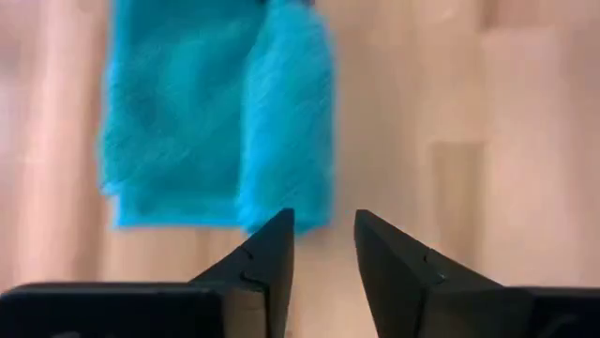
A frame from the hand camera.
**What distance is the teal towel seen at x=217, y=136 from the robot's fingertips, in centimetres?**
8.5 centimetres

